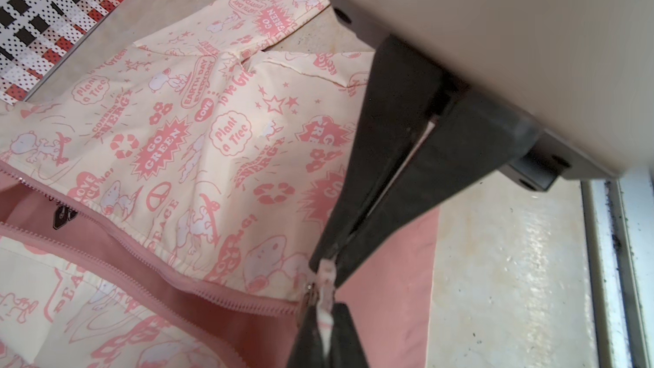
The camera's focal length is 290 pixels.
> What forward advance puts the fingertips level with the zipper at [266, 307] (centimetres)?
8.6 centimetres
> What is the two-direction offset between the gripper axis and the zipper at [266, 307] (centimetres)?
Left: 4.4 centimetres; down: 10.9 centimetres
